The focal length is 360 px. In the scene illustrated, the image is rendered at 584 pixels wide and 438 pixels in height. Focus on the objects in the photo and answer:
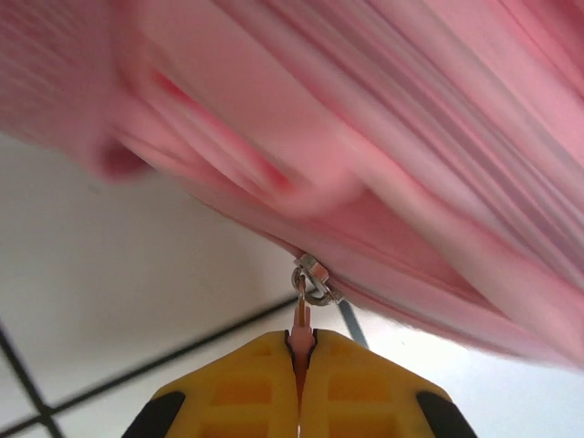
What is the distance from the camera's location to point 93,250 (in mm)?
109

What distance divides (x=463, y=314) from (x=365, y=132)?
59mm

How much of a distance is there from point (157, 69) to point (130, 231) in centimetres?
4.8

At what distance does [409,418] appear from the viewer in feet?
0.185

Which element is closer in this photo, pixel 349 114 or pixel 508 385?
pixel 349 114

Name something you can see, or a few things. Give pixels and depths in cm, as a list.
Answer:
- metal slider (315, 280): 10.5 cm

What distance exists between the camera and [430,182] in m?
0.100

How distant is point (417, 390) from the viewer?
2.52 inches

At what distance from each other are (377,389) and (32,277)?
104mm

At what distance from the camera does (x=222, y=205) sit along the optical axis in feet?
0.336

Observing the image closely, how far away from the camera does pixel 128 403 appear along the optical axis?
0.114 m

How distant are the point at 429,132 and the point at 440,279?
4.1cm

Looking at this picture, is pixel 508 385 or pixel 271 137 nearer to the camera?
pixel 271 137

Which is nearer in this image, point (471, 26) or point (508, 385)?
point (471, 26)

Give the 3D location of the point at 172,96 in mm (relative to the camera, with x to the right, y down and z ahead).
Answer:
(-31, -33, 96)

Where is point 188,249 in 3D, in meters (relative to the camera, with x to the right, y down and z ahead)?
(-0.032, 0.009, 0.112)

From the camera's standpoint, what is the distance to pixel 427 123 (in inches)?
3.90

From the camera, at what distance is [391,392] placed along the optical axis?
64mm
